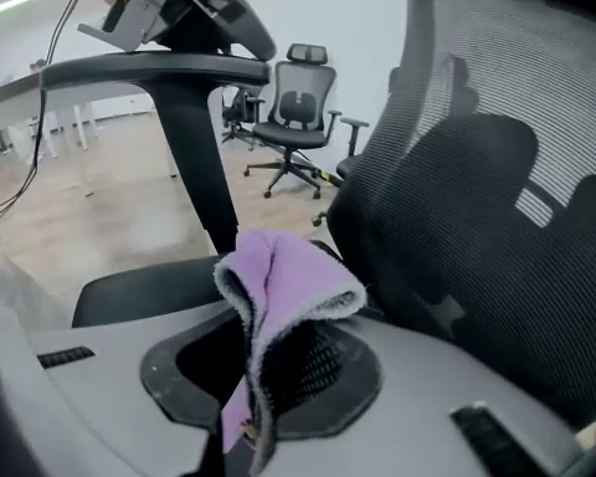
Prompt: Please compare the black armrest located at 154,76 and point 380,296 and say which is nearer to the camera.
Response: The black armrest located at 154,76, by the look of it.

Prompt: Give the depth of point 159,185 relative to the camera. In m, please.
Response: Close to 1.134 m.

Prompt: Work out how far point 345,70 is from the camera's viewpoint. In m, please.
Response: It's roughly 1.091 m from the lens.

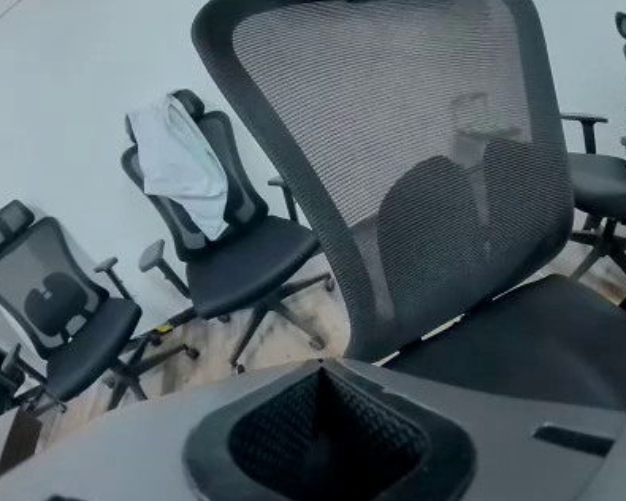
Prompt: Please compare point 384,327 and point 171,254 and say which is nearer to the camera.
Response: Point 384,327, by the look of it.

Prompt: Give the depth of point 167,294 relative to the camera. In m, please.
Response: Close to 1.271 m.

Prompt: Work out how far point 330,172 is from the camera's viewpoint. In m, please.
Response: It's roughly 0.241 m from the lens.

